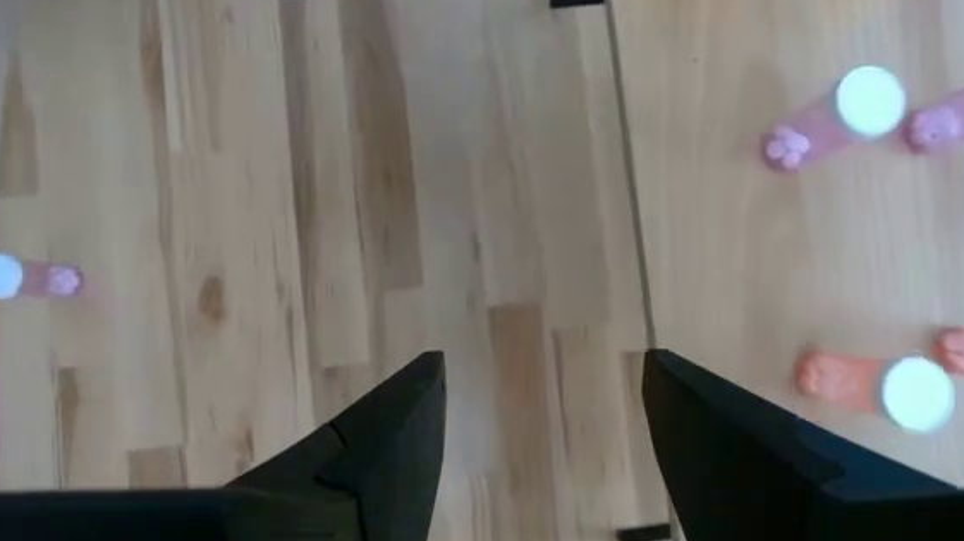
<question>What is the remaining forward travel for the fingers to reach the white-capped pink bottle at [6, 277] (cm)? Return JSON.</question>
<answer>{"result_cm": 21.5}</answer>
<question>Looking at the image, how far left or right of the fingertips is the white-capped pink bottle at [6, 277] (cm)? Return JSON. Count right as positive.</question>
<answer>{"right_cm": -31.1}</answer>
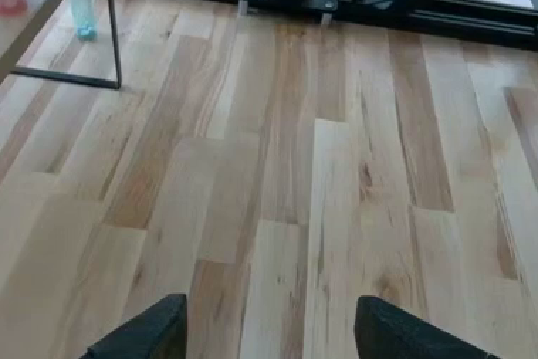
<question>What is the remaining forward travel for the fingers to reach the pink white-capped bottle at [6, 0] (cm)? Return JSON.</question>
<answer>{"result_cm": 22.5}</answer>
<question>Looking at the image, how far left or right of the fingertips is the pink white-capped bottle at [6, 0] (cm)? Return JSON. Positive means right.</question>
<answer>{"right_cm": -15.8}</answer>
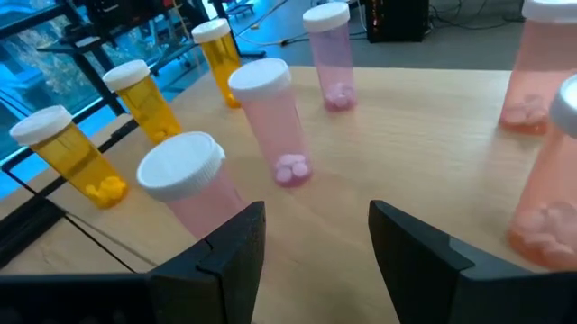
<question>What is the remaining forward travel for the fingers to reach the white-capped pink bottle at [325, 18] (cm)? Return JSON.</question>
<answer>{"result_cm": 7.8}</answer>
<question>Looking at the image, how far left or right of the fingertips is the white-capped pink bottle at [325, 18] (cm)? Return JSON. Use signs: + is right.</question>
<answer>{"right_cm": 0.6}</answer>
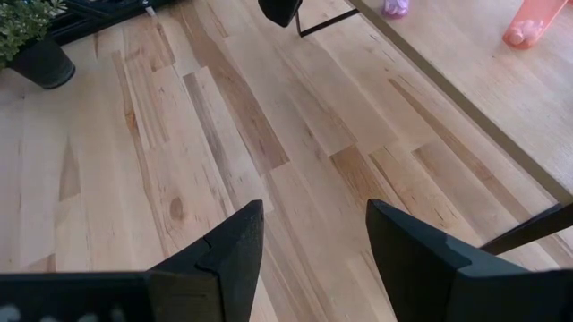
<question>What is the remaining forward travel for the fingers to reach the pink bottle at [538, 22] (cm)? Return JSON.</question>
<answer>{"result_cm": 13.7}</answer>
<question>Looking at the image, how far left or right of the fingertips is the pink bottle at [538, 22] (cm)? Return JSON. Use signs: + is right.</question>
<answer>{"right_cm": 16.9}</answer>
